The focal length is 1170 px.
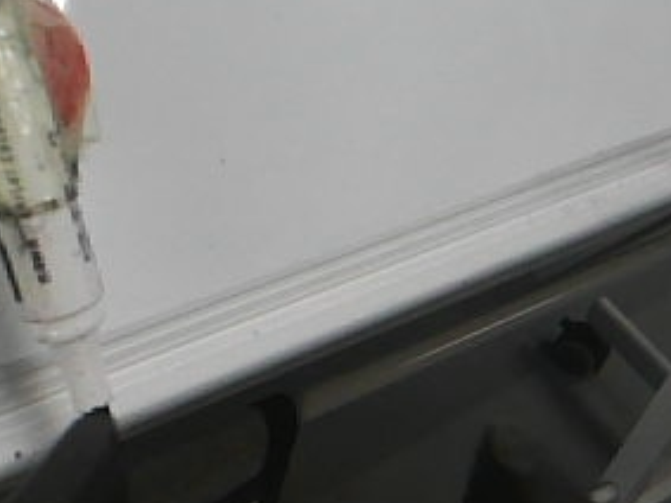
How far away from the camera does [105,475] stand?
100 millimetres

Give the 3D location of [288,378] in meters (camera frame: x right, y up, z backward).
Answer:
(-0.011, -0.028, -0.263)

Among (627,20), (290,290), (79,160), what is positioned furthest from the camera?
(627,20)

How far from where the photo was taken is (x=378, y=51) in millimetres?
261

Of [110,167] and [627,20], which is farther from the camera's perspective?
[627,20]

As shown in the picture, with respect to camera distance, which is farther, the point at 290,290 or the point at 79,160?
the point at 290,290

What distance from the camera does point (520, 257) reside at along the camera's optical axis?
287 millimetres

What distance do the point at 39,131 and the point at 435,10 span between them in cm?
11.1

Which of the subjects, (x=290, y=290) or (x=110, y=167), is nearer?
(x=110, y=167)

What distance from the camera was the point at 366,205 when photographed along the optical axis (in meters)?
0.26

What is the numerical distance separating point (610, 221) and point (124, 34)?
14.1 cm

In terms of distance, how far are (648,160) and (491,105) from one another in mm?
56

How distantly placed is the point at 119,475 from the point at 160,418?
0.14 meters

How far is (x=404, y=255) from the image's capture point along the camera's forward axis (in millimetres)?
271

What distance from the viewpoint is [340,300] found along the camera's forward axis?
0.26 meters

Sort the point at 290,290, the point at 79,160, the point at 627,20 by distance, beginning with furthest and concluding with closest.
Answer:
the point at 627,20
the point at 290,290
the point at 79,160

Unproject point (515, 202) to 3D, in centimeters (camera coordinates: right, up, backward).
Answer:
(4.4, 1.2, -29.0)

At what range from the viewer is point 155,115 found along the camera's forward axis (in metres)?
0.23

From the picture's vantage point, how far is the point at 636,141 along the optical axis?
0.31m

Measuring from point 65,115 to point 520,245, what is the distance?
0.420 ft

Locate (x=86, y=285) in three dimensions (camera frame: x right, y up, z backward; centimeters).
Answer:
(-4.3, -0.6, -20.2)

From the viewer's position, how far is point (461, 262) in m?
0.28
